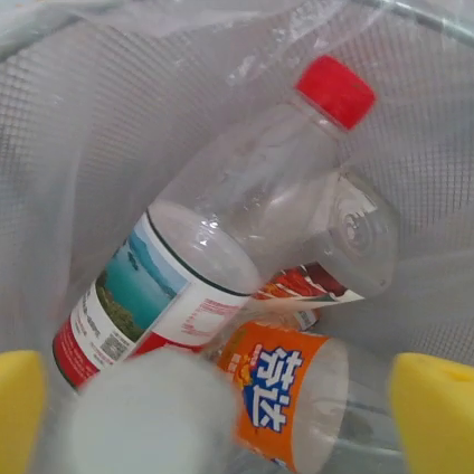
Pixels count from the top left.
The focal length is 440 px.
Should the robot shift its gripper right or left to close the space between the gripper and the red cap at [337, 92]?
right

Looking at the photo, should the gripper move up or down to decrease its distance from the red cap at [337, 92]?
up

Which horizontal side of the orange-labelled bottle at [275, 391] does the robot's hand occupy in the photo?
left

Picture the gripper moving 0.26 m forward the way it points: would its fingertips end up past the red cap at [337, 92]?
yep

